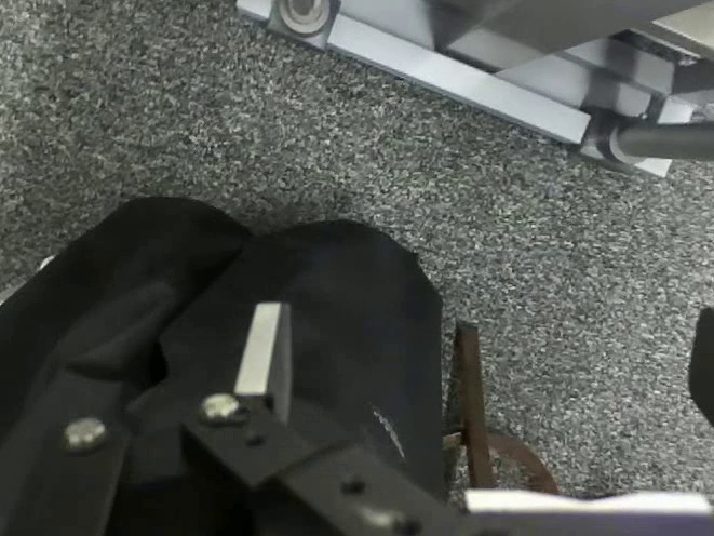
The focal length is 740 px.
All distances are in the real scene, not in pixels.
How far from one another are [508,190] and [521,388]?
0.972 feet

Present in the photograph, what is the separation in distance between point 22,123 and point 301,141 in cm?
37.9

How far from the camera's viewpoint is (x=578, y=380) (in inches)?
43.98

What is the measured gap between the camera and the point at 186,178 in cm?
101.7

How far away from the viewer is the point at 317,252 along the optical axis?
24.06 inches

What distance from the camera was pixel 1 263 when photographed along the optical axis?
1018 millimetres

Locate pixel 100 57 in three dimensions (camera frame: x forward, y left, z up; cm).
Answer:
(98.0, 34.5, 28.4)

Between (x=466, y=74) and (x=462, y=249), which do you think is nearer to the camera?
(x=466, y=74)

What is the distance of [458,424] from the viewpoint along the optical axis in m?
1.108

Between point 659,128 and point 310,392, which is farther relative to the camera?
point 659,128

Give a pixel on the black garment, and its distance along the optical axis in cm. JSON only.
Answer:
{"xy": [334, 310], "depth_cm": 52.9}

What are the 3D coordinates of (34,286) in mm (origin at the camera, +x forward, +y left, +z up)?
(639, 281, -16)

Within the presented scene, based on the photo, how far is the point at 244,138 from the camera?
1.014 meters

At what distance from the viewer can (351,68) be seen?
1009 millimetres

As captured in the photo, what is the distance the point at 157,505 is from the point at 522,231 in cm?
100.0

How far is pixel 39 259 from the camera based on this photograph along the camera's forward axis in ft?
3.347

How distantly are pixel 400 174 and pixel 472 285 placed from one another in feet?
0.637

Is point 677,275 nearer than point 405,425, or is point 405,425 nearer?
point 405,425
